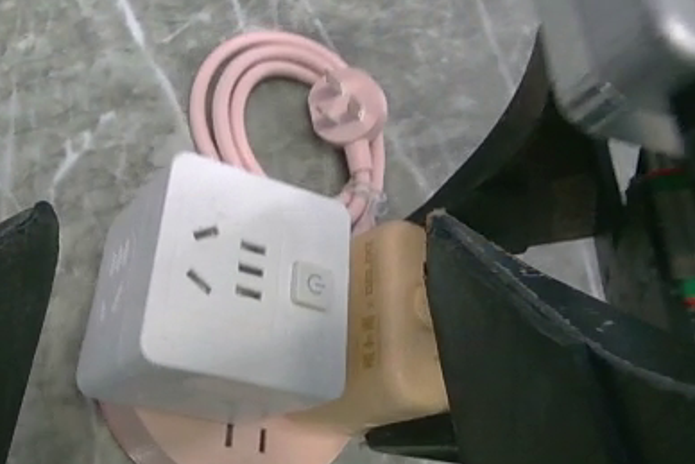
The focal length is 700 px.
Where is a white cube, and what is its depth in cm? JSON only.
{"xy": [224, 283], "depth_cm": 18.3}
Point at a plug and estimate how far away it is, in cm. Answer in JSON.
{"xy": [344, 110], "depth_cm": 33.5}
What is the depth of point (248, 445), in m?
0.23
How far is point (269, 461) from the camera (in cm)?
23.0
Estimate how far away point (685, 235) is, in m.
0.14
